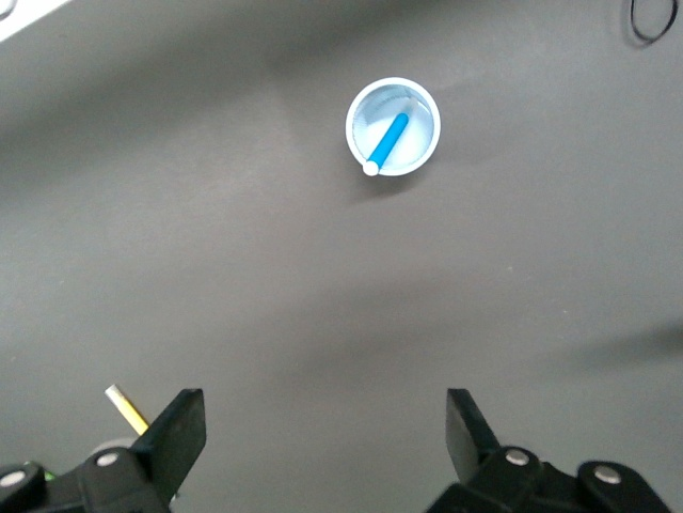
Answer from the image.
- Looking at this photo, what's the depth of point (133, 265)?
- 60.8 centimeters
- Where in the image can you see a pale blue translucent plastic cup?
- (392, 127)
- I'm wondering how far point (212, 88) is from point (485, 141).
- 34.1 centimeters
